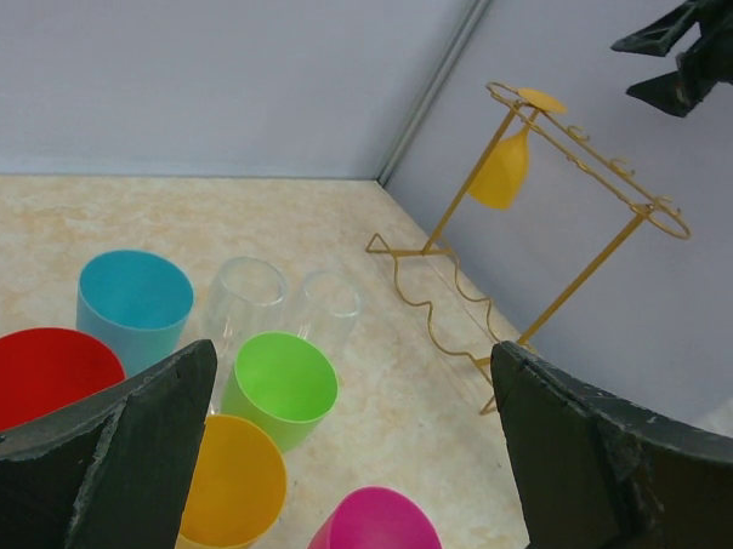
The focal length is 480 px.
Q1. Is the pink bowl at pixel (x=378, y=538) to the left of the robot's fingers? Return a boolean.
A1. false

Q2. The green cup at pixel (x=280, y=388) doesn't move. Which way, right or left, does the red cup at pixel (x=38, y=370) need to travel in the image to reach it?
A2. right

Q3. In the wrist camera image, does the blue cup at pixel (x=135, y=297) need to be moved right or left to be at the pink bowl at pixel (x=378, y=538)?
A3. right

Q4. To get the pink bowl at pixel (x=378, y=538) onto the red cup at pixel (x=38, y=370), is the required image direction down or up?
A4. up

